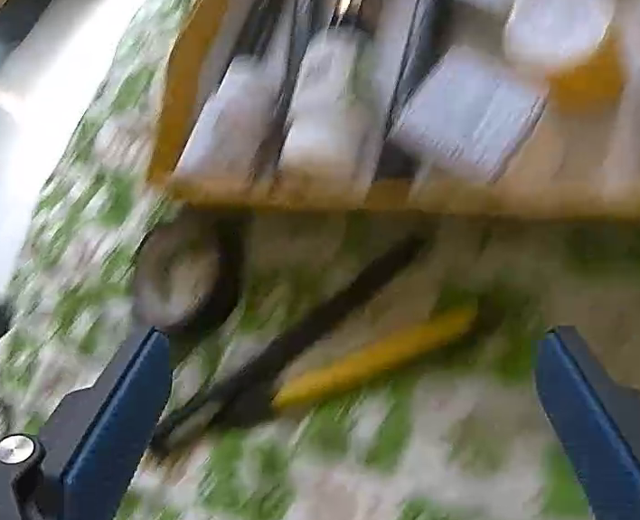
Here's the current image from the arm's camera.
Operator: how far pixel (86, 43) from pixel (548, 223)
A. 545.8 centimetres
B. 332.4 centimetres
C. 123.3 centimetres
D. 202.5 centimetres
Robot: D. 202.5 centimetres
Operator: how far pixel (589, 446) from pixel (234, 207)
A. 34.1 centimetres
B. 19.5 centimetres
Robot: B. 19.5 centimetres
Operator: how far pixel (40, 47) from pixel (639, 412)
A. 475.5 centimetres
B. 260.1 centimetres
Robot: B. 260.1 centimetres
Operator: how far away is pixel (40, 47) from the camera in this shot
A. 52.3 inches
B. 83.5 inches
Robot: B. 83.5 inches
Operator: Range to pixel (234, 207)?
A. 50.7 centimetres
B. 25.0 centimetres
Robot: B. 25.0 centimetres
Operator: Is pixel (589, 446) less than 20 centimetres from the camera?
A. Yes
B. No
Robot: A. Yes
